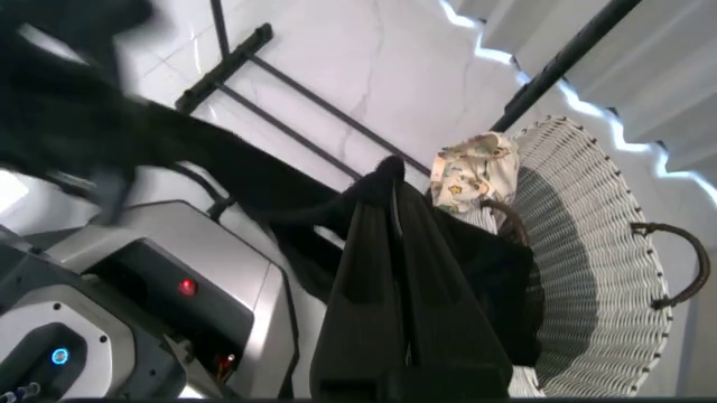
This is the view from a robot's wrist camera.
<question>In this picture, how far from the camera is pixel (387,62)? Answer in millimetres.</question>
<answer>1214 mm.</answer>
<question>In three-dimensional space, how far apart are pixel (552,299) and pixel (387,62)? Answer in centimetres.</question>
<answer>~86.8 cm</answer>
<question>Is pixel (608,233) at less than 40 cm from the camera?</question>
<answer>no</answer>
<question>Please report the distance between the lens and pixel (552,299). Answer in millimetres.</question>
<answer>Estimated at 833 mm.</answer>
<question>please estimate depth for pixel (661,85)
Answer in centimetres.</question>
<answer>Close to 95.7 cm.</answer>
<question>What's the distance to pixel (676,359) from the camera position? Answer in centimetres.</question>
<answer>Pixel (676,359) sits about 106.0 cm away.</answer>
